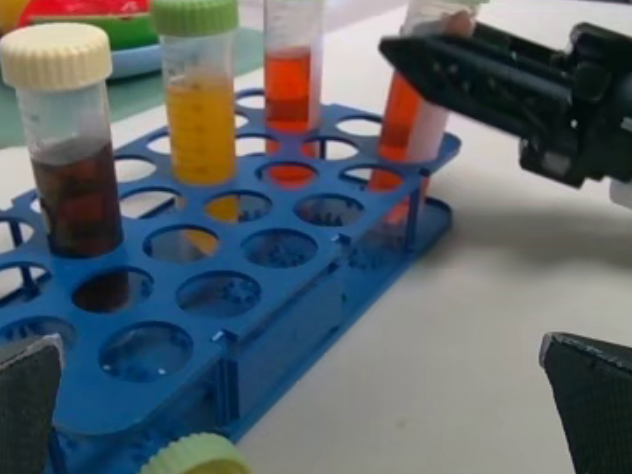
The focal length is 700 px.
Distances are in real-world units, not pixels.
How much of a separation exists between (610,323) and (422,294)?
0.247 ft

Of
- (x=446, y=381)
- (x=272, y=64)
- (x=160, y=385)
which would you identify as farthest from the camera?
(x=272, y=64)

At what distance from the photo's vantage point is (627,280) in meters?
0.317

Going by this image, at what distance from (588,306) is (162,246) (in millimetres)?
178

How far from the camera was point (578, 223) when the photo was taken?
0.362 meters

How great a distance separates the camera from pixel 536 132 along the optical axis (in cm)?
29.7

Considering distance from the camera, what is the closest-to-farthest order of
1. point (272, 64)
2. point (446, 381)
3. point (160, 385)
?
point (160, 385) < point (446, 381) < point (272, 64)

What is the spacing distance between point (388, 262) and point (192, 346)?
0.450 ft

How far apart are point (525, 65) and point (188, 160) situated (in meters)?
0.140

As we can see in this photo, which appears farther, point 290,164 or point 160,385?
point 290,164

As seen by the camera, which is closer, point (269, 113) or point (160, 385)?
point (160, 385)

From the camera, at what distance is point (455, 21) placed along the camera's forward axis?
0.962ft

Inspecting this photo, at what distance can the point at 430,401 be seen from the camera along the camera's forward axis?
251 mm

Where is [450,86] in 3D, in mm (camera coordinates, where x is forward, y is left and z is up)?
(295, -54, 60)

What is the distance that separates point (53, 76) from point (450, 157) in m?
0.185

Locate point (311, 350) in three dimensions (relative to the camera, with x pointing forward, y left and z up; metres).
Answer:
(0.267, 0.002, -0.044)

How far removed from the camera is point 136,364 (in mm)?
206

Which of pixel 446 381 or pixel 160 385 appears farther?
pixel 446 381

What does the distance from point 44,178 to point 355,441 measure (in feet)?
0.456

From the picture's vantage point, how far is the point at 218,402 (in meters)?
0.221

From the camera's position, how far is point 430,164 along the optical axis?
318 millimetres

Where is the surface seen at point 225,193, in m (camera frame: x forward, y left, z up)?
(0.295, 0.039, 0.018)

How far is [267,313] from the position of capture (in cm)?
22.1
